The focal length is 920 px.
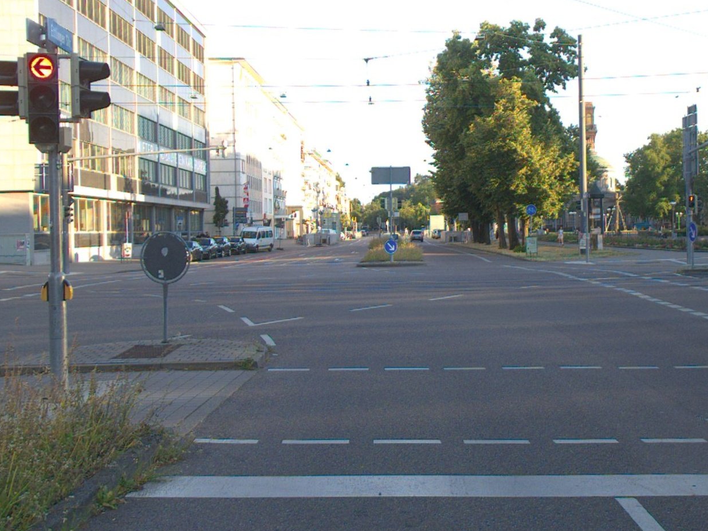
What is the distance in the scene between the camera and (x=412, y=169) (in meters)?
47.2

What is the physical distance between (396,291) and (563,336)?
9872 millimetres

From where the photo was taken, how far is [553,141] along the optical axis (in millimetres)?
60980

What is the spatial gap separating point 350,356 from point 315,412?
3.68 metres

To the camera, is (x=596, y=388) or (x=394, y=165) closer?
(x=596, y=388)

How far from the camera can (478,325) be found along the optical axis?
15558mm

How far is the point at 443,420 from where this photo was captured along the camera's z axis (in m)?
7.90

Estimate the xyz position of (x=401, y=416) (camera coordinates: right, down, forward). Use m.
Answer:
(0.43, 1.28, 8.28)

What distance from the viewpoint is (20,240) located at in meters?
54.8

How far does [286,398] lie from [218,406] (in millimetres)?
744

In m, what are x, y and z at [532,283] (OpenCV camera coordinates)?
(4.91, 0.46, 25.24)

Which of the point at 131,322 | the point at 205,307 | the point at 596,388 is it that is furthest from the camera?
the point at 205,307

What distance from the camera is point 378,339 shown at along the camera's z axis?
45.6 feet

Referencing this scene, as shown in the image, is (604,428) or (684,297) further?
(684,297)

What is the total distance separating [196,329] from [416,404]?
7.93m

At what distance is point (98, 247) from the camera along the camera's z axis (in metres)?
67.5

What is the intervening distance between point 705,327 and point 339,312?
6928 mm

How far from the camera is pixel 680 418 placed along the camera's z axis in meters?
7.84

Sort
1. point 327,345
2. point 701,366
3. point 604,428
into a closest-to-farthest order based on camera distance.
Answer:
point 604,428 < point 701,366 < point 327,345

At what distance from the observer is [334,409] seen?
8450mm

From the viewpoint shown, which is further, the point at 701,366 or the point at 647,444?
the point at 701,366

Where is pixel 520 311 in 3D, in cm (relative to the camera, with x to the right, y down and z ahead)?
(325, 86, 1787)

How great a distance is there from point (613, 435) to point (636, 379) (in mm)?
3046
